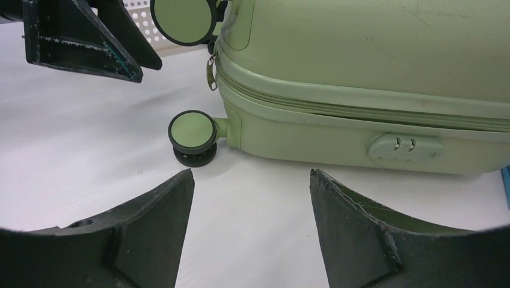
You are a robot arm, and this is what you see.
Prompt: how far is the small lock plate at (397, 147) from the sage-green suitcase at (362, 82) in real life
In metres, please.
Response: About 0.09 m apart.

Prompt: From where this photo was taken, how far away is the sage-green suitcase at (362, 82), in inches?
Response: Roughly 9 in from the viewpoint.

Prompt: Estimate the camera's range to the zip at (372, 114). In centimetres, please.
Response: 25 cm, roughly.

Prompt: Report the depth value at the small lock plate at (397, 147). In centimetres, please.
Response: Depth: 27 cm.

